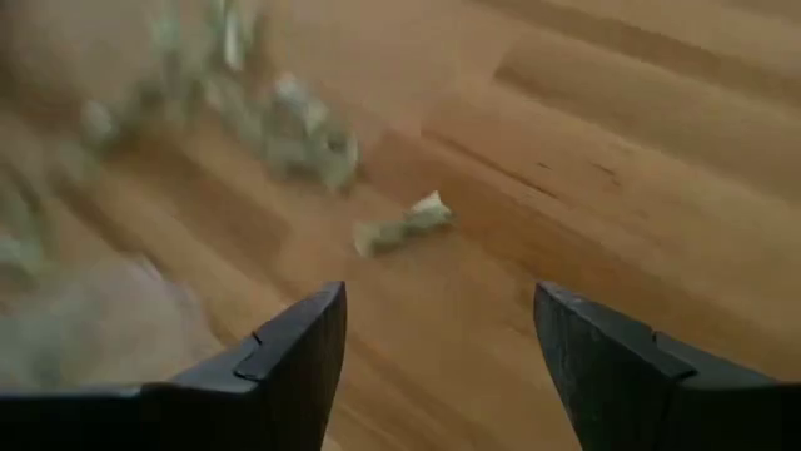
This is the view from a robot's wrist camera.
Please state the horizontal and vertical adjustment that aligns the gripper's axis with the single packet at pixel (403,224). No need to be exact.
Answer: left: 1 cm, down: 3 cm
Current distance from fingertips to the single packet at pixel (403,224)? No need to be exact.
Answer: 13 cm
